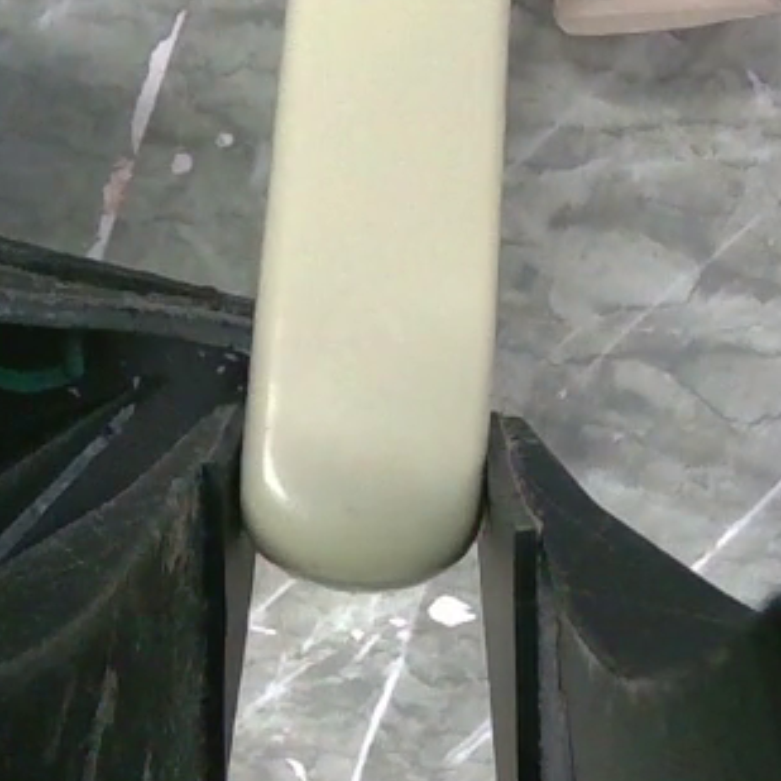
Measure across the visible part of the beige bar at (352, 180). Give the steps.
Physical size: about 2.7 cm
Endpoints: (270, 174), (500, 192)
Size in the image = sqrt((500 - 270)^2 + (192 - 174)^2) = 231 px
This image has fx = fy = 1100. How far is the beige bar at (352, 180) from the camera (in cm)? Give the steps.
Depth = focal length * physical size / size in the image = 1100 * 2.7 / 231 = 12.9 cm
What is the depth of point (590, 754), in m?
0.064
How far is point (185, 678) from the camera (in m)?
0.104
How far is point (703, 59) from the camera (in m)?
0.182
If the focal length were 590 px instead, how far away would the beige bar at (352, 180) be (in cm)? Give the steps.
Depth = focal length * physical size / size in the image = 590 * 2.7 / 231 = 6.9 cm
